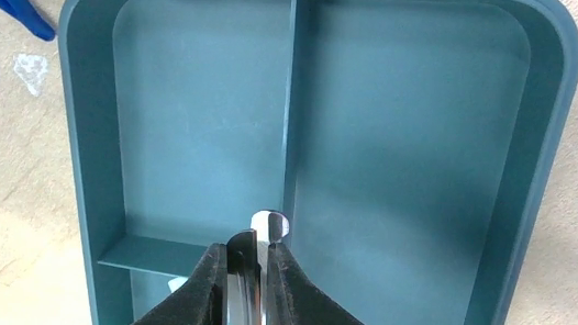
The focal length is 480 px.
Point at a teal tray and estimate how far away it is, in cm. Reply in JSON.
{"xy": [346, 101], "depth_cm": 16.8}
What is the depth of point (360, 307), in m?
0.200
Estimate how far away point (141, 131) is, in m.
0.193
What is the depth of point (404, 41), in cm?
15.7
